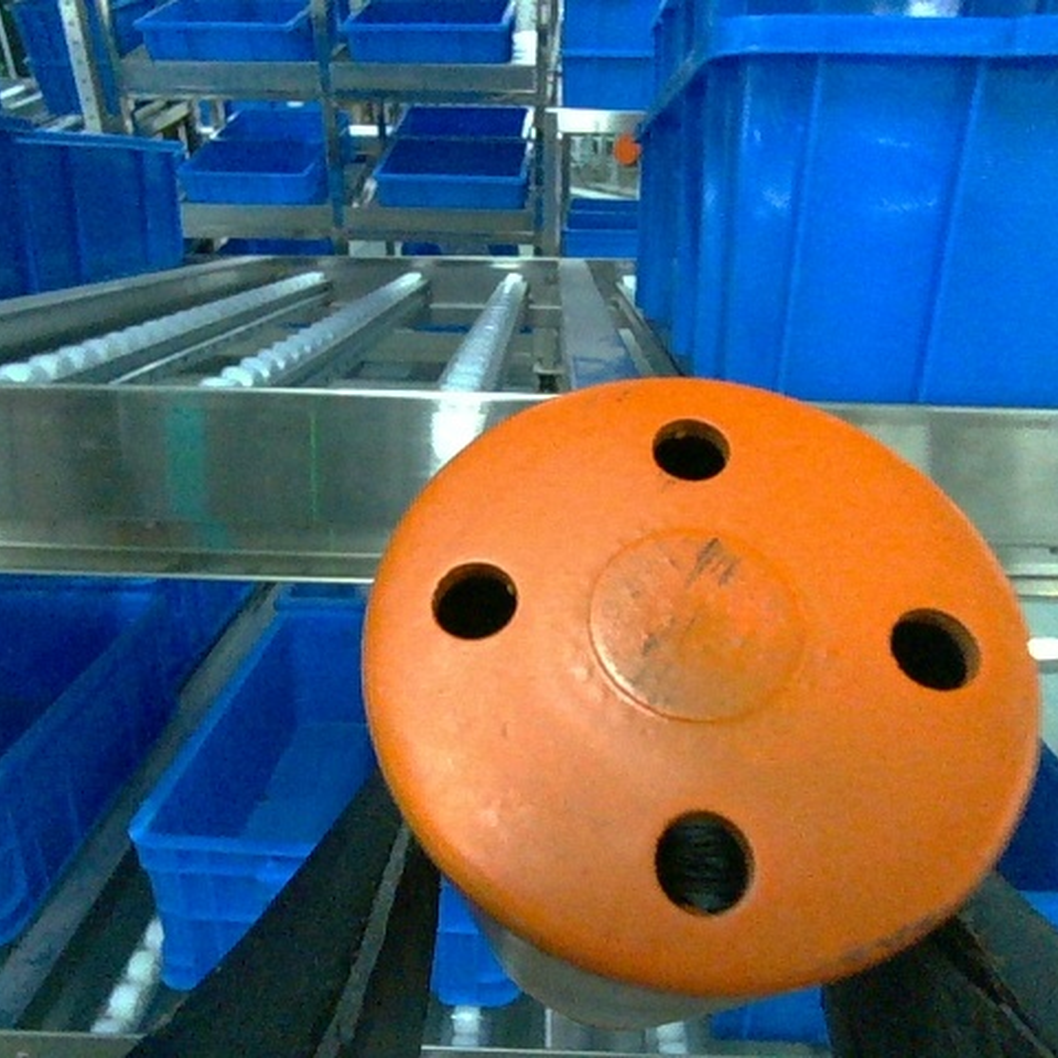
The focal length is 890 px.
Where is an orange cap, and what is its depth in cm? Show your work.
Location: (697, 675)
Endpoints: (700, 382), (700, 995)
Size in pixels = 995 - 382 = 613 px
Actual size ≈ 4.6 cm
Depth = focal length · actual size / size in pixels = 890 · 4.6 / 613 = 6.7 cm
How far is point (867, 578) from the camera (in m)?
0.065
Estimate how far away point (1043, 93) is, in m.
0.358
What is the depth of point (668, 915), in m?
0.062
